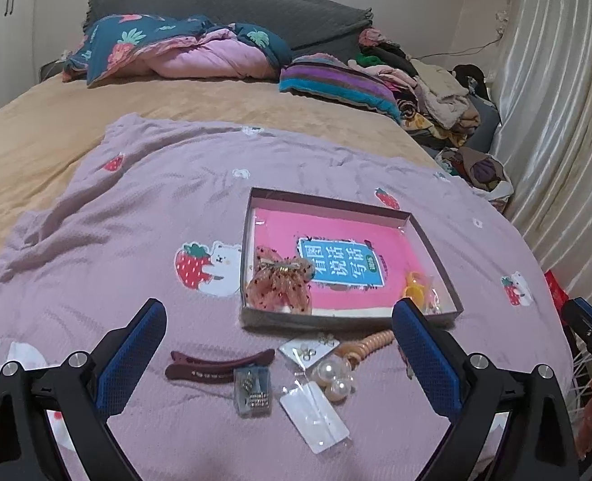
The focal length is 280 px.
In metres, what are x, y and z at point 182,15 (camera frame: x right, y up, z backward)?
(-0.754, 1.543, -1.323)

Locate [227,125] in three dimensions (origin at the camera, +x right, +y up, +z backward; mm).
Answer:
(-171, 293, -650)

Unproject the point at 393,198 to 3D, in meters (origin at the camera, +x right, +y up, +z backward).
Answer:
(0.215, 0.091, -0.583)

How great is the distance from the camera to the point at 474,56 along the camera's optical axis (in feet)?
5.04

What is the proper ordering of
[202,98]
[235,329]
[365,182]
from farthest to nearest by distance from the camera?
[202,98], [365,182], [235,329]

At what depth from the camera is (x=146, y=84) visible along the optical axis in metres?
0.91

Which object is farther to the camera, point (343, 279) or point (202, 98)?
point (202, 98)

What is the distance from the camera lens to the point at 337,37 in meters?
1.63

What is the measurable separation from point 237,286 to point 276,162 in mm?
323

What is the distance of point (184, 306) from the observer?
29.0 centimetres

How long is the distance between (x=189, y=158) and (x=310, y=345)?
0.41 meters

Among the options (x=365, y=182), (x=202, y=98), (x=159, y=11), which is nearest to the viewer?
(x=365, y=182)

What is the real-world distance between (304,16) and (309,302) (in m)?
2.05

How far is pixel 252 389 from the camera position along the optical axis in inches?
8.93

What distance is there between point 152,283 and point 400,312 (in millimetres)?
287

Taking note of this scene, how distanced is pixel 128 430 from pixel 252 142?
596 millimetres

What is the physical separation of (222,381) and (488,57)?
2505 mm

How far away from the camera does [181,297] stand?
0.30 m

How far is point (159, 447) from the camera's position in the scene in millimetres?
175

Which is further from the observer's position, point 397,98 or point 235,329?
point 397,98

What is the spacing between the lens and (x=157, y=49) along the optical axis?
854mm

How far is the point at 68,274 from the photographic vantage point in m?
0.26

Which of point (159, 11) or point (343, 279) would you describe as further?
point (159, 11)
